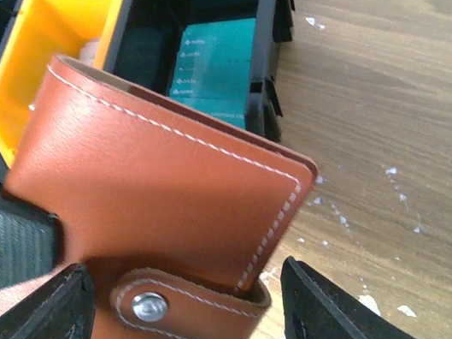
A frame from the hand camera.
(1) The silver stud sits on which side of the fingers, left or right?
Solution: left
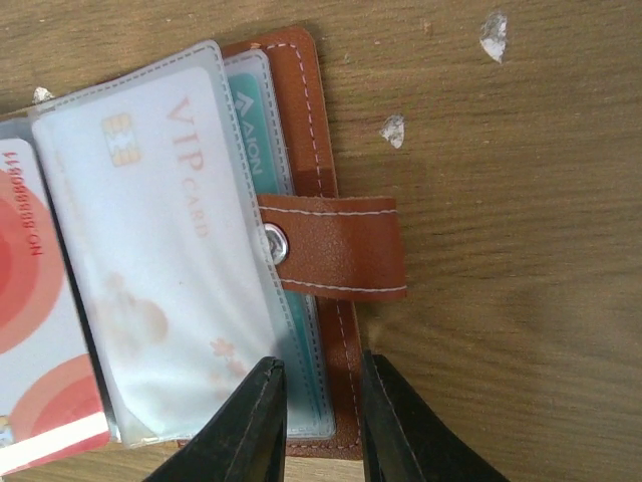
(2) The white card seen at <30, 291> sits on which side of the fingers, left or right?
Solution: left
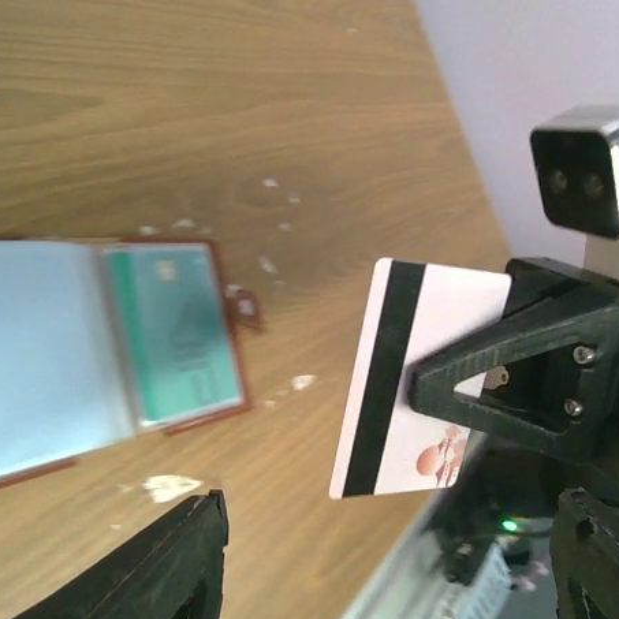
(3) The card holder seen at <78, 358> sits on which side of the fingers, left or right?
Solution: left
